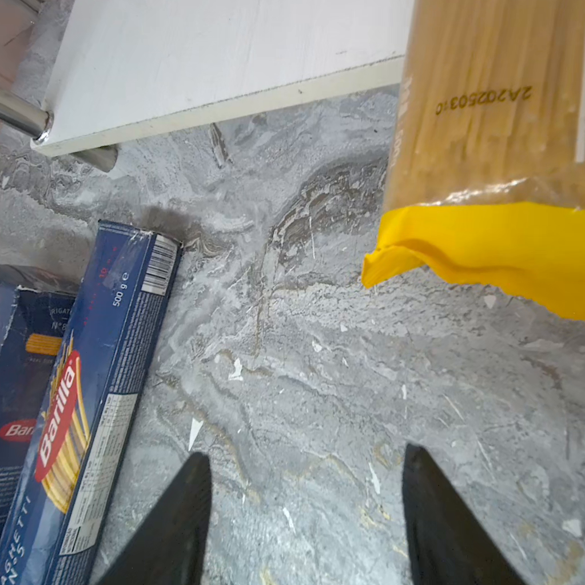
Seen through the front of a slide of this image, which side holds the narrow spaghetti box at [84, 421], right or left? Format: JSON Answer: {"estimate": "left"}
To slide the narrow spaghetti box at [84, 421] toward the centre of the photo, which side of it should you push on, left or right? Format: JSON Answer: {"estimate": "left"}
